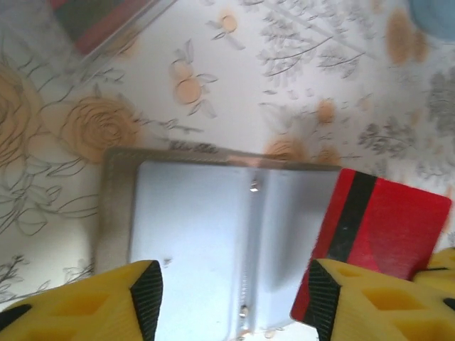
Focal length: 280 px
Query: how far forward must the claw go to be level with the red card at (x=382, y=225)
A. 4.1 cm
B. 2.1 cm
Result: A.
Query: How much do the fingers need to go left or right to get in line with the red card at (x=382, y=225)?
A. right 7.3 cm
B. left 7.3 cm
Result: A.
